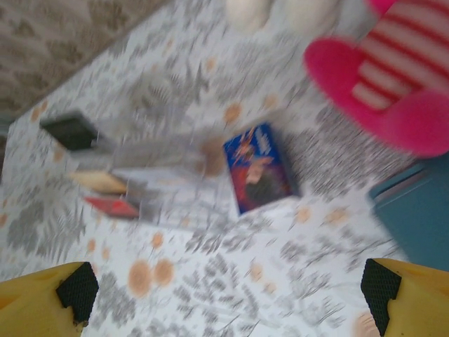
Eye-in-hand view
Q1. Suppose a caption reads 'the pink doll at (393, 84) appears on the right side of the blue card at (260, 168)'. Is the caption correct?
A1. Yes

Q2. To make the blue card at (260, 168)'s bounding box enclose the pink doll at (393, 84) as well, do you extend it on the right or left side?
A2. Right

